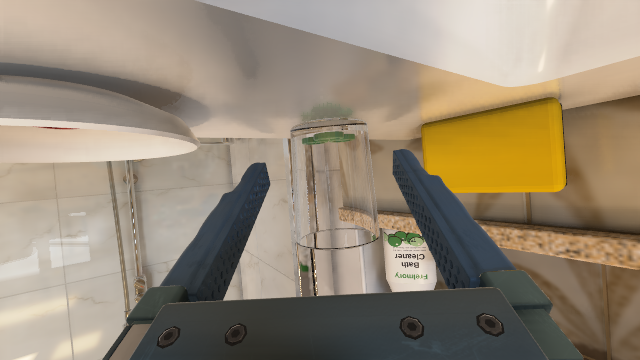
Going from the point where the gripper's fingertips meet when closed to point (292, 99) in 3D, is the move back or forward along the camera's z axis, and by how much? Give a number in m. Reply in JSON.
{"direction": "back", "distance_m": 0.041}

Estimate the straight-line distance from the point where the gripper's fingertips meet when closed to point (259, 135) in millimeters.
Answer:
83

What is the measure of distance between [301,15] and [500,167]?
182mm

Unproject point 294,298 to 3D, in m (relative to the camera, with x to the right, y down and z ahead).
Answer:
(-0.006, 0.028, 0.062)

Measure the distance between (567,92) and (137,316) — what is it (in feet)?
0.788

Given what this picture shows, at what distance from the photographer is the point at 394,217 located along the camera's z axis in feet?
1.190

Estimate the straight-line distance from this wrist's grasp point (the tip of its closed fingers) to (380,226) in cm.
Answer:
24.7

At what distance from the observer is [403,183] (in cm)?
14.1

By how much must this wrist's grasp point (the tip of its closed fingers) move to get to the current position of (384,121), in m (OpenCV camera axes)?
(0.045, -0.038, 0.036)

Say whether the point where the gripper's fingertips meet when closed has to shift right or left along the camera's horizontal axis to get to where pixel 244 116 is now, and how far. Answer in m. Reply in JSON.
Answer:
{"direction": "left", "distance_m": 0.051}

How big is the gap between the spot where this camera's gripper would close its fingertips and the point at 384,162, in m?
0.243

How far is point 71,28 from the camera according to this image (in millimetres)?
59

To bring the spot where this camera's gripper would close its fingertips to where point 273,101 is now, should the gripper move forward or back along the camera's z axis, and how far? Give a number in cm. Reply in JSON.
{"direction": "back", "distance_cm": 4.1}

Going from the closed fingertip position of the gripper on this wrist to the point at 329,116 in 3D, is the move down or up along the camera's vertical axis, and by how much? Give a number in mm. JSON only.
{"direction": "up", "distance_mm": 34}

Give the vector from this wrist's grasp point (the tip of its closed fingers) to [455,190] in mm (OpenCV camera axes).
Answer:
(104, 16, 40)

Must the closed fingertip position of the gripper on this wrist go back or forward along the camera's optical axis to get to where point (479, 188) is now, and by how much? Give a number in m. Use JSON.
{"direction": "forward", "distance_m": 0.027}

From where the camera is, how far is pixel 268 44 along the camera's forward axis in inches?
2.89

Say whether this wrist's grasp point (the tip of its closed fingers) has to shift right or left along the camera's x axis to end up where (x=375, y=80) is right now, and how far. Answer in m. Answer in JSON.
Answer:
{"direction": "right", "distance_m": 0.018}

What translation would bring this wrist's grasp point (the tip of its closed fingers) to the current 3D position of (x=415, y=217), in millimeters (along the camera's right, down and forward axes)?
(40, 26, -45)

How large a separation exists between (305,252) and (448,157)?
406 millimetres
